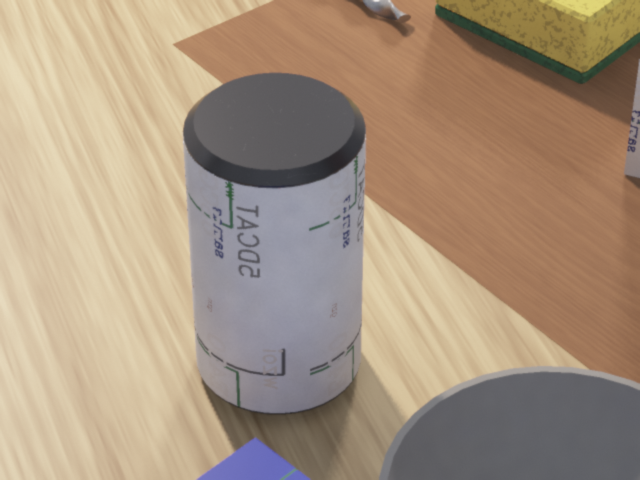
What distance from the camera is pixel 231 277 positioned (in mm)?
670

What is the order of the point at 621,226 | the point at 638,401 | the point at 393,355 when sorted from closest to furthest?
the point at 638,401 → the point at 393,355 → the point at 621,226

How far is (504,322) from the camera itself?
0.756m

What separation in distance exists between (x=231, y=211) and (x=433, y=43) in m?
0.288

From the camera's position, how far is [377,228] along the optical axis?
0.802 metres

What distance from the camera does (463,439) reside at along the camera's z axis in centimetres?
67.8

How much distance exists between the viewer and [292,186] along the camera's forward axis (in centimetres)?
63.8

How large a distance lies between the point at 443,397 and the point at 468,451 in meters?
0.024

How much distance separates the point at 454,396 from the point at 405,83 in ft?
0.814

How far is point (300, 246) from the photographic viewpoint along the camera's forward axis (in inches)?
25.84

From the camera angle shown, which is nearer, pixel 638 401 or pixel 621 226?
pixel 638 401

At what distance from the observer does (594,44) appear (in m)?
0.870

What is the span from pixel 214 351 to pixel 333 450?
59 millimetres

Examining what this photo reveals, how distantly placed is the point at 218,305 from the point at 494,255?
6.07 inches

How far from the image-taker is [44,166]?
834 mm

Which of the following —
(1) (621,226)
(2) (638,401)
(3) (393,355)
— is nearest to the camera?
(2) (638,401)

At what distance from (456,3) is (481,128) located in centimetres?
8.6

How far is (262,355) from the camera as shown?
2.265 feet

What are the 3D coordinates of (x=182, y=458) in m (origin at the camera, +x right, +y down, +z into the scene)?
(-0.052, 0.083, 0.699)

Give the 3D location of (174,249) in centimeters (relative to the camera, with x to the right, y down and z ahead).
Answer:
(-6.3, 0.4, 79.1)

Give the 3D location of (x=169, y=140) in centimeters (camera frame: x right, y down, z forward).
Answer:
(-7.0, -4.6, 84.9)

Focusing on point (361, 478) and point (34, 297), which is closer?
point (361, 478)

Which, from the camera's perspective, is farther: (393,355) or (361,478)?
(393,355)
